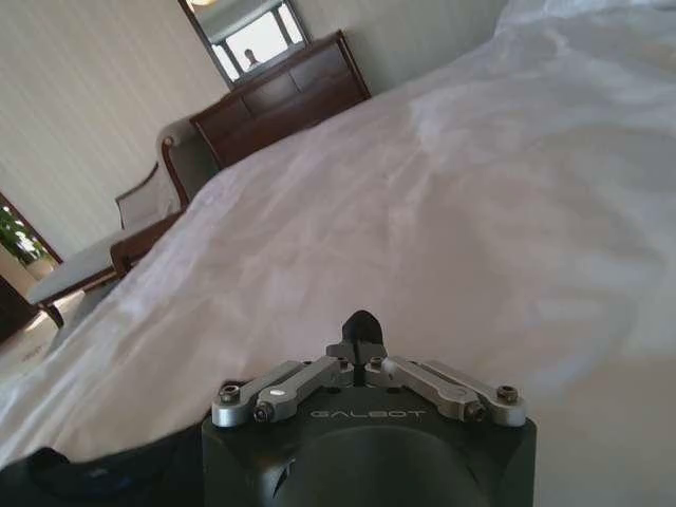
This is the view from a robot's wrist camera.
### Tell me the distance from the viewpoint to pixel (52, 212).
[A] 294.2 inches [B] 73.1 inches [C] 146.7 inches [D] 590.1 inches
C

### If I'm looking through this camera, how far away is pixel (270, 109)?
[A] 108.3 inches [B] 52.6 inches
A

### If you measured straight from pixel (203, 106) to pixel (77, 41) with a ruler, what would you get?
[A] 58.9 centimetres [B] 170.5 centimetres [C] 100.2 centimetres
C

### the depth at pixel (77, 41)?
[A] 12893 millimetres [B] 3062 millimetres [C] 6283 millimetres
B

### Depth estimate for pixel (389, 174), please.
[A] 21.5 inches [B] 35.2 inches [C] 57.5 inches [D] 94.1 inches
A

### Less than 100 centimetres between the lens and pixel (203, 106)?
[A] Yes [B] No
B

